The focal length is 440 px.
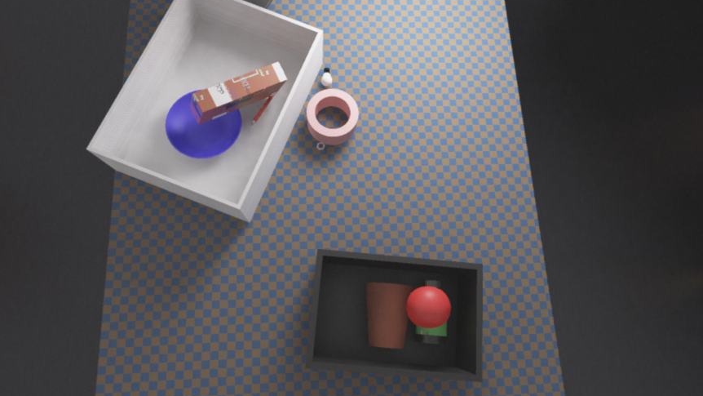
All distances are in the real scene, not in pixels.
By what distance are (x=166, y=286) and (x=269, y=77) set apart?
45.5 cm

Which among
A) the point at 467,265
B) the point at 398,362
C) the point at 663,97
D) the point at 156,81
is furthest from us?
the point at 663,97

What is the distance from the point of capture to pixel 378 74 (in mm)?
1021

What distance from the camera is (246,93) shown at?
33.38 inches

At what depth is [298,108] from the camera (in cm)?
95.7

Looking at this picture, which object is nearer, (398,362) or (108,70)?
(398,362)

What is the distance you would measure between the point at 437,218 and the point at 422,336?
249 mm

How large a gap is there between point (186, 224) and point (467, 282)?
1.869ft

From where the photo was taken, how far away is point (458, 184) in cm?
96.6

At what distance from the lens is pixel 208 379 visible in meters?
0.833

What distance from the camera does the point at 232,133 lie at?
0.944 meters

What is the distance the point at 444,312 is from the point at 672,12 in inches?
82.88

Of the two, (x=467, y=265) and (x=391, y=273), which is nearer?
(x=467, y=265)

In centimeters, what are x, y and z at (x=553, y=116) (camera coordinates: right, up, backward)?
(84.5, 34.1, -186.3)

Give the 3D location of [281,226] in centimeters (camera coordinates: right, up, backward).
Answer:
(-14.4, -5.9, -91.6)

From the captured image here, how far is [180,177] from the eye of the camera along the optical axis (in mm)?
924

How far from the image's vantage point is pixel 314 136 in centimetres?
96.5
